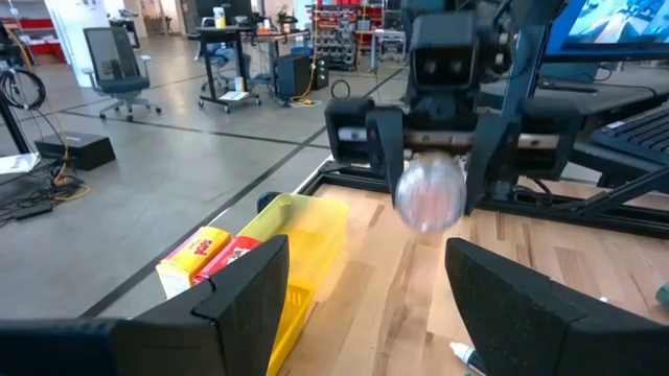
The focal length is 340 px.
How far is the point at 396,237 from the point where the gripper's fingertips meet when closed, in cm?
48.0

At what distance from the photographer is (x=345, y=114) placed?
10.85 inches

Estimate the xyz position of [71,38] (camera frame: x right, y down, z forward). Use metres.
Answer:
(-3.630, -2.090, 4.572)

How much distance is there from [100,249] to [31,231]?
556mm

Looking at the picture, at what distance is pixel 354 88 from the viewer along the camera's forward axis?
492.3 cm

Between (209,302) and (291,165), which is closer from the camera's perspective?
(209,302)

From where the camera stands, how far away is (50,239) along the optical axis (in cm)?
198.7

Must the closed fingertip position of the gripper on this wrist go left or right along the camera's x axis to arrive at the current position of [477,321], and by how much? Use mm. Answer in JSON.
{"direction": "right", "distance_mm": 26}

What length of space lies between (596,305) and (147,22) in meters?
6.88

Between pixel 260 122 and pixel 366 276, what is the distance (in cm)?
353.9

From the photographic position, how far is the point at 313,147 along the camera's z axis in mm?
3166

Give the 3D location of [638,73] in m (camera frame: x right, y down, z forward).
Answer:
(0.947, -0.370, 1.056)

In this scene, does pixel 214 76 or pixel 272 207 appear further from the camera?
pixel 214 76

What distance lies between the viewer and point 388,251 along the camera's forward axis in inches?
21.50

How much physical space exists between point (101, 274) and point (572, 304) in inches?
84.04

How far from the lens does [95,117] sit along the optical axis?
13.054 feet

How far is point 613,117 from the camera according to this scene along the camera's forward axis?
81.1 cm

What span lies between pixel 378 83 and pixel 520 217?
15.851ft

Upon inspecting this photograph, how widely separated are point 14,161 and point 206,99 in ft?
7.05

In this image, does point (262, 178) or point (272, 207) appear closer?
point (272, 207)

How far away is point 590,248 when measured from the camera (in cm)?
54.6

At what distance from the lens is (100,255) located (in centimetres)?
186.6

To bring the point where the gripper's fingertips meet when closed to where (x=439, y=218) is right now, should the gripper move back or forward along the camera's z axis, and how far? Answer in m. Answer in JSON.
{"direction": "forward", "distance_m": 0.079}

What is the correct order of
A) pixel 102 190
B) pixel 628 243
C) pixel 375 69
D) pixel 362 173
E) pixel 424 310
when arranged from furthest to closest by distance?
pixel 375 69, pixel 102 190, pixel 362 173, pixel 628 243, pixel 424 310

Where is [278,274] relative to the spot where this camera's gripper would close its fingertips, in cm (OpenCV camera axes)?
(-2.6, 0.4, -1.7)

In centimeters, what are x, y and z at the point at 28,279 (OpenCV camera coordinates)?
(-157.1, 45.0, 170.5)

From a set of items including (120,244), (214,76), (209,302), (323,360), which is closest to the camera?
(209,302)
